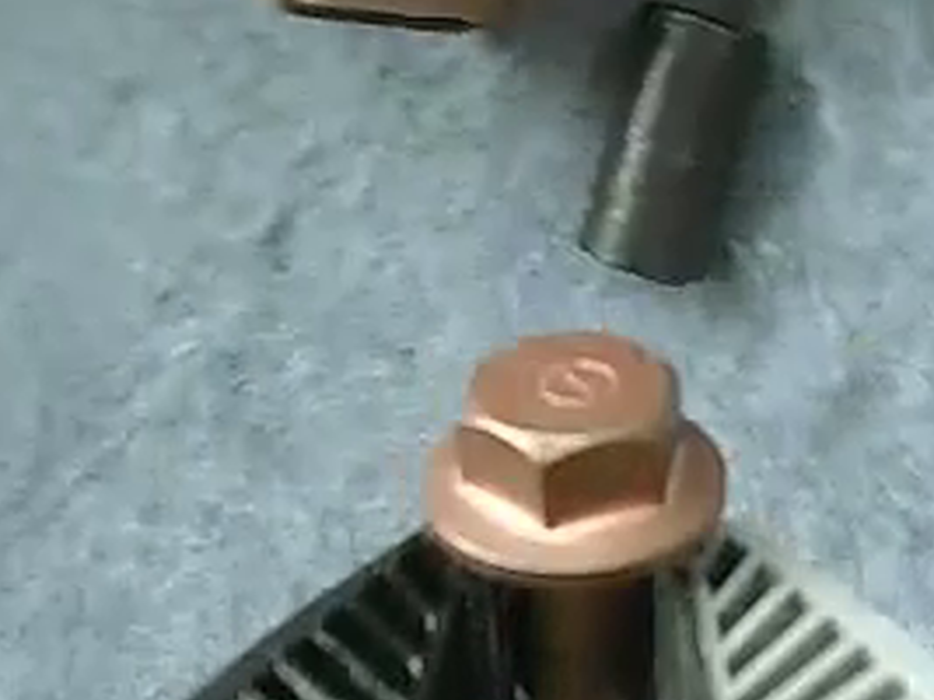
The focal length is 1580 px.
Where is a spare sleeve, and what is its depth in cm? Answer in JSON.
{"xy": [680, 134], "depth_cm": 20.2}
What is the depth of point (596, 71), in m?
0.22
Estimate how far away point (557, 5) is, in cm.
22.3
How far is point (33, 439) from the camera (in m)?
0.27
